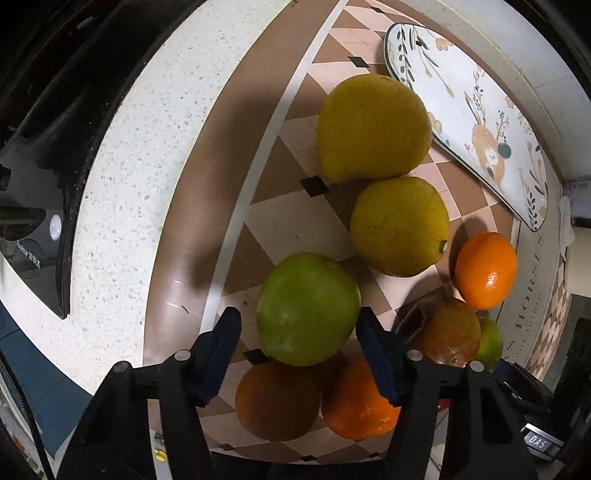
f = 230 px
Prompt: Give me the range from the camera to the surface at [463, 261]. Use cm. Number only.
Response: 13.6

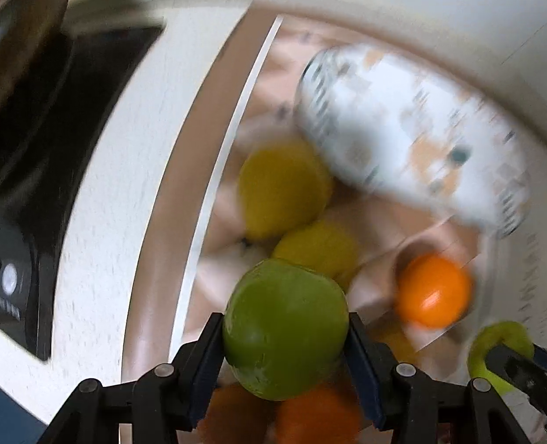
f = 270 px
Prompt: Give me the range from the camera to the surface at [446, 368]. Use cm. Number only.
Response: 20.0

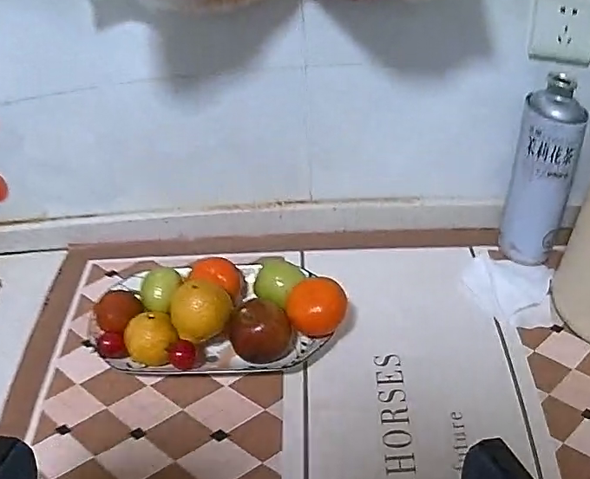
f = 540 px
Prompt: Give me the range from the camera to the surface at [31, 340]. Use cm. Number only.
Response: 58.8

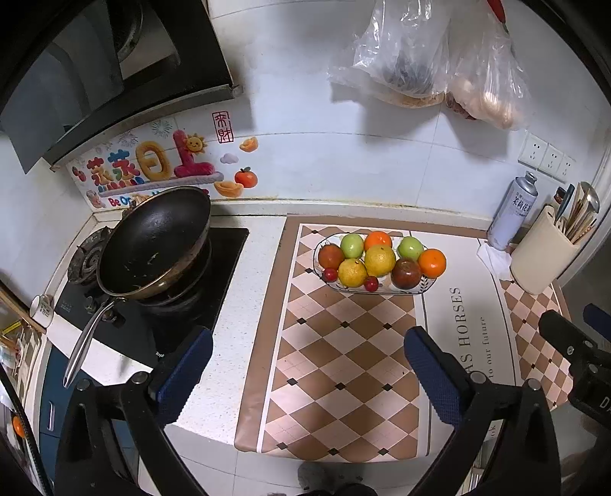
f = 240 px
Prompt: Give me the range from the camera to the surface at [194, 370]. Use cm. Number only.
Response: 8.6

